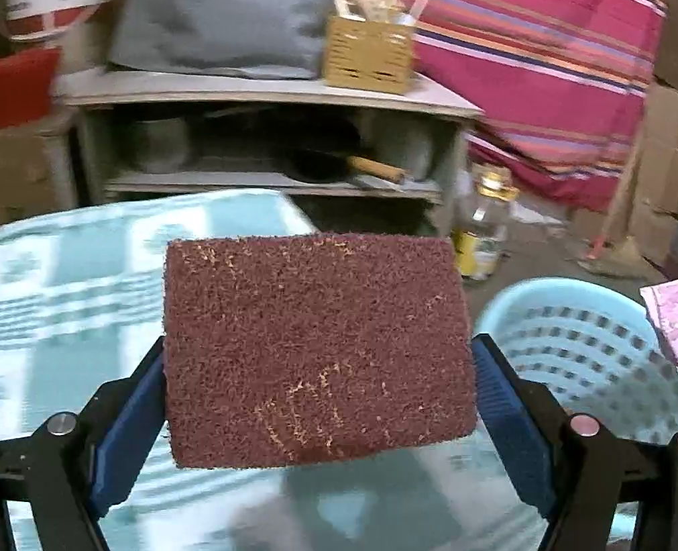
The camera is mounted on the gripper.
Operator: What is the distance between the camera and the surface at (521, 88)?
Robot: Estimated at 41.5 in.
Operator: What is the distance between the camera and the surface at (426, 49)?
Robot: Estimated at 37.2 in.
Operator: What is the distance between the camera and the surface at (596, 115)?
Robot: Estimated at 45.2 in.
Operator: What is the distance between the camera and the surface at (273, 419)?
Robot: Estimated at 3.5 in.
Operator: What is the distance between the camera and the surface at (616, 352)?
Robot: Estimated at 13.9 in.
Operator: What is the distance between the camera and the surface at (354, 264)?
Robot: Estimated at 4.2 in.
